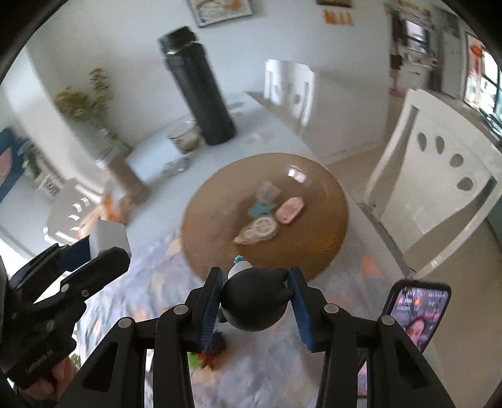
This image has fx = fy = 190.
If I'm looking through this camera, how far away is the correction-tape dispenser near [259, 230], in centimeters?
Approx. 33.5 centimeters
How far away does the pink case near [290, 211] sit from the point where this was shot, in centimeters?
Approx. 34.0 centimeters
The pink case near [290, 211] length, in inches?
Approx. 2.4 inches
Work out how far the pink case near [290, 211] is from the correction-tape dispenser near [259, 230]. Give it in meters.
Approx. 0.066 meters
